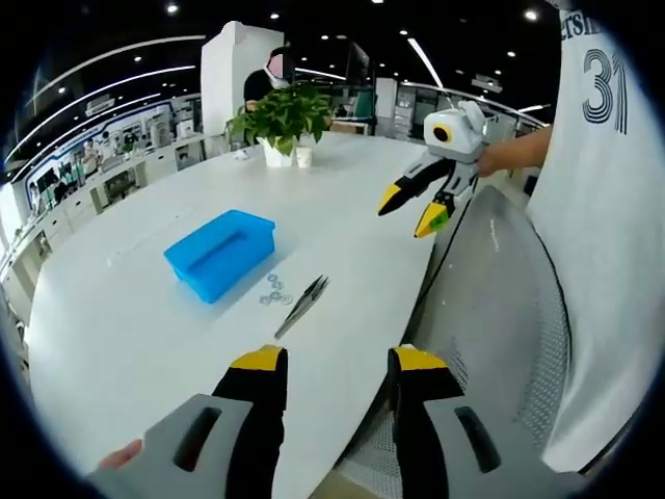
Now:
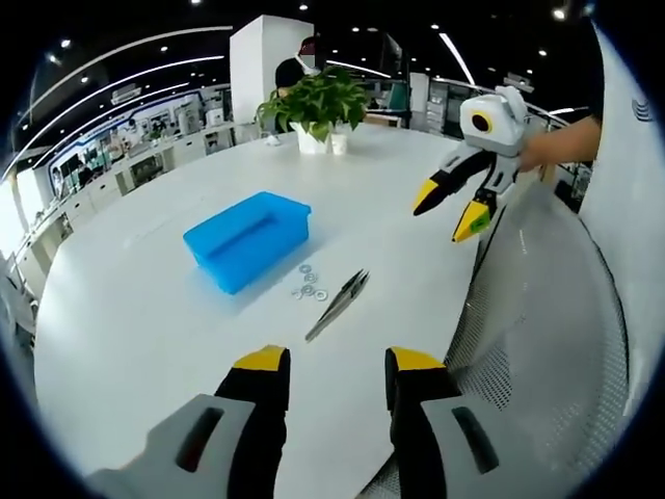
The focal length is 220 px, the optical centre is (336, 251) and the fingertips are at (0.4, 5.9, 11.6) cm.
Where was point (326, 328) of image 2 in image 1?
[291, 327]
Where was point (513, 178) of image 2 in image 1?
[470, 182]
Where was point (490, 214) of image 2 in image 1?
[449, 213]
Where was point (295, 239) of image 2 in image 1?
[263, 252]
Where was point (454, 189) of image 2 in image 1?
[416, 193]
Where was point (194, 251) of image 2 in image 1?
[175, 266]
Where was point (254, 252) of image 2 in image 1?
[227, 265]
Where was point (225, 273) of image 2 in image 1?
[204, 285]
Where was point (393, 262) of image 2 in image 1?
[350, 267]
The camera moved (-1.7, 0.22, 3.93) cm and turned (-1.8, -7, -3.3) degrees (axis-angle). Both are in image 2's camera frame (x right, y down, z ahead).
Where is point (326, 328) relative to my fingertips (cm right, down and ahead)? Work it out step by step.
Same point in image 1: (291, 327)
Lens distortion: too large to triangulate
Depth ≈ 22.1 cm
Right of the camera ≈ -1.1 cm
Down from the camera ≈ 8.1 cm
From the fingertips = (right, down, depth) - fingertips = (-1.1, 8.1, 22.1) - (0.4, 5.9, 11.6) = (-1.5, 2.2, 10.5) cm
Between the fingers? no
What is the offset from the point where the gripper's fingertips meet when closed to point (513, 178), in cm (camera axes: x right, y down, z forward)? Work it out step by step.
Same point in image 1: (470, 182)
Lens distortion: too large to triangulate
Depth ≈ 17.7 cm
Right of the camera ≈ 20.0 cm
Down from the camera ≈ -8.2 cm
From the fingertips = (right, down, depth) - fingertips = (20.0, -8.2, 17.7) - (0.4, 5.9, 11.6) = (19.6, -14.1, 6.1) cm
Between the fingers? no
